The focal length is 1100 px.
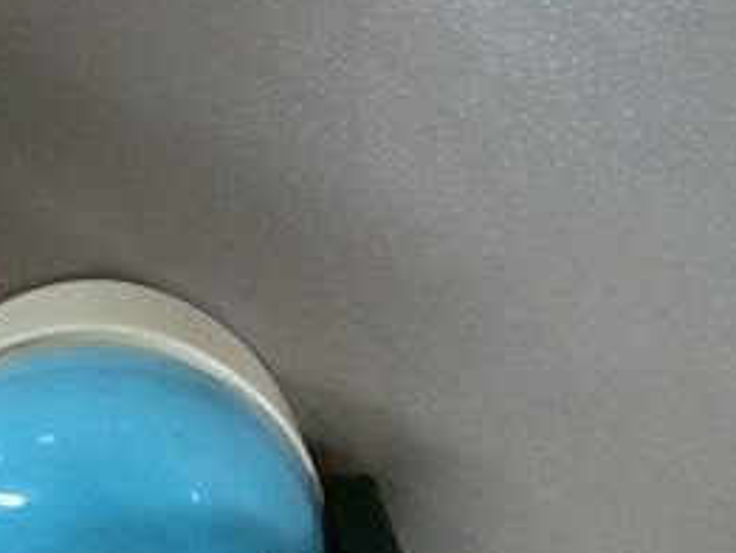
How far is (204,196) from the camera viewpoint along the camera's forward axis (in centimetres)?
14.5

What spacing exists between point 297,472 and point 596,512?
1.88 inches

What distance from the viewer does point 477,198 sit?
15.2 cm

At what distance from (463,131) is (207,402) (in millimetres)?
50

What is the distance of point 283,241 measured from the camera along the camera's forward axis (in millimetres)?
149

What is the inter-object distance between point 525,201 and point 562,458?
3.7cm

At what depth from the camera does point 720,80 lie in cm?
15.3

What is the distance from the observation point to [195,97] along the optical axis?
141 mm

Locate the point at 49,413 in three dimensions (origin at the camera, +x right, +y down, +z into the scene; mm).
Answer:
(-36, 16, 124)

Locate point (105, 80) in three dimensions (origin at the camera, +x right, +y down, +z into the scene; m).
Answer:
(-0.034, -0.026, 0.139)

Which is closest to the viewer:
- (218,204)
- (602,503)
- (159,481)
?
(159,481)

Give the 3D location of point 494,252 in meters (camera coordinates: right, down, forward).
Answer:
(0.017, -0.004, 0.154)

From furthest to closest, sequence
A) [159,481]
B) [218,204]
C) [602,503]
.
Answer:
1. [602,503]
2. [218,204]
3. [159,481]

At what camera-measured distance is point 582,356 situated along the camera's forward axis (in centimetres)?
16.0

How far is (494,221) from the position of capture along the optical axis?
15.3 centimetres

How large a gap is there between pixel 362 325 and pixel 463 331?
14 millimetres

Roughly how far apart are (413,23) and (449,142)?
0.66 inches

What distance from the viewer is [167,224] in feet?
0.476

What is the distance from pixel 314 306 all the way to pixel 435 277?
0.017m

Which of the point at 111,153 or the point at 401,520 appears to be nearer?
the point at 111,153

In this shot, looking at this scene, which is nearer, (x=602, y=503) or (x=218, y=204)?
(x=218, y=204)

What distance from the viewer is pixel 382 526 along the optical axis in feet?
0.479
